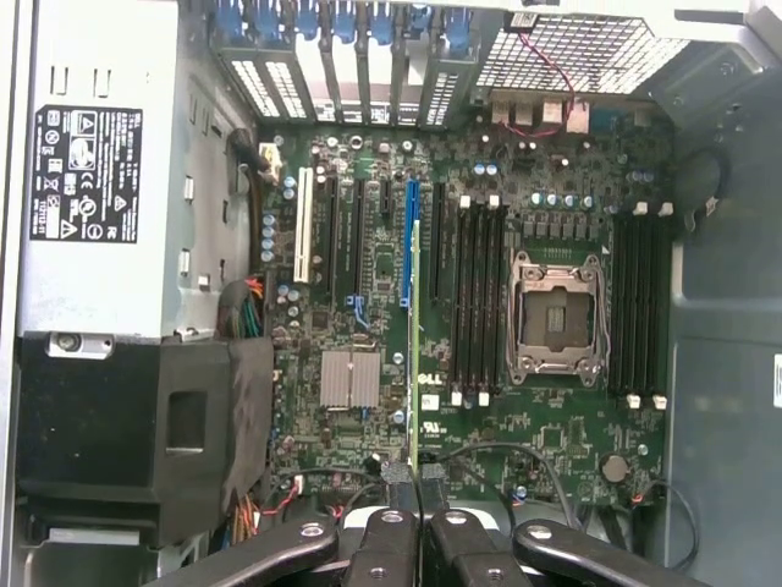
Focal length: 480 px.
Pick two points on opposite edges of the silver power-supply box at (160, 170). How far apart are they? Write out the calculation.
Physical span ≈ 11.8 cm
Edge pixels: (31, 165), (236, 174)
Span in pixels = √((236 - 31)² + (174 - 165)²) = 205 px
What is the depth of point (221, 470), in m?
0.25
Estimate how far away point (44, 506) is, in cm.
23.0
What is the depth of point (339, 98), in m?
0.33
